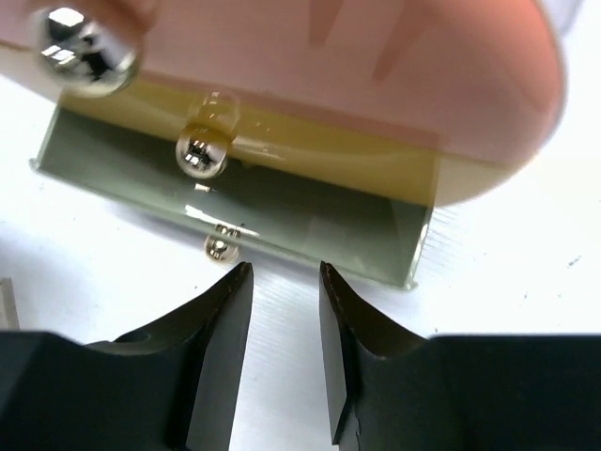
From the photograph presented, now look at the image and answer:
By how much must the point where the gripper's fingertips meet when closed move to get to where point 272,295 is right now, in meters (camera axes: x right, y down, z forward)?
(-0.015, 0.032, 0.132)

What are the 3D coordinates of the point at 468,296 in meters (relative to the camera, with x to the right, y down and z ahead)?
(0.121, 0.047, 0.265)

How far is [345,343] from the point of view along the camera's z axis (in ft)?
0.247

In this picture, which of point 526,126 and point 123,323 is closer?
point 526,126

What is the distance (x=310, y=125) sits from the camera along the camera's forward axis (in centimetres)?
11.8

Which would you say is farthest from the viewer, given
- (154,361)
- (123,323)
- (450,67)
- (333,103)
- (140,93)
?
(123,323)

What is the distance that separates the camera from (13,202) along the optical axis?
1.023 feet

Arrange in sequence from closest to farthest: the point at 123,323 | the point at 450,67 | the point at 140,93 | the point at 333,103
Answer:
the point at 450,67, the point at 333,103, the point at 140,93, the point at 123,323

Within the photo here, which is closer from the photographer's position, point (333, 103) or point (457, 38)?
point (457, 38)

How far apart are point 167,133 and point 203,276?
0.440 ft

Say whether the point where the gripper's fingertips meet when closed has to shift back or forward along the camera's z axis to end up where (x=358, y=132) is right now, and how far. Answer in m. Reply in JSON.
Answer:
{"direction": "back", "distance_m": 0.037}

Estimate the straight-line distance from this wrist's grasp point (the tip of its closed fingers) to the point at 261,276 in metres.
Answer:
0.137

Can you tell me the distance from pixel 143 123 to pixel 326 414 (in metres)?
0.230

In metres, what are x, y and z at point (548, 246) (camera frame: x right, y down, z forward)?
(0.178, 0.011, 0.261)

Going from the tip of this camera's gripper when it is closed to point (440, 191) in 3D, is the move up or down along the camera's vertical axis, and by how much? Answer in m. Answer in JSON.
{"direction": "up", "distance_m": 0.033}

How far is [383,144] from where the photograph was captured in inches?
4.53

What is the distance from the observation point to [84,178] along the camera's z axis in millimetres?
215

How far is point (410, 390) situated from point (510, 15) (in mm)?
64

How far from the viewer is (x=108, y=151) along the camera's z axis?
9.10 inches

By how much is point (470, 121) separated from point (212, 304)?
81 millimetres

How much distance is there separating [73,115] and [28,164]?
0.144m

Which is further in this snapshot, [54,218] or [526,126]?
[54,218]

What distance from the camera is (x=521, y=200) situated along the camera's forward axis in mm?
265

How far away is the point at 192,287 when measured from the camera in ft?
0.948

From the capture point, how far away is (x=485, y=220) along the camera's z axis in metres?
0.267

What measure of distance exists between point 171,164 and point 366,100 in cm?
20.1

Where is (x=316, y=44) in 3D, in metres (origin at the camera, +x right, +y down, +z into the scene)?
(0.003, -0.040, 0.079)
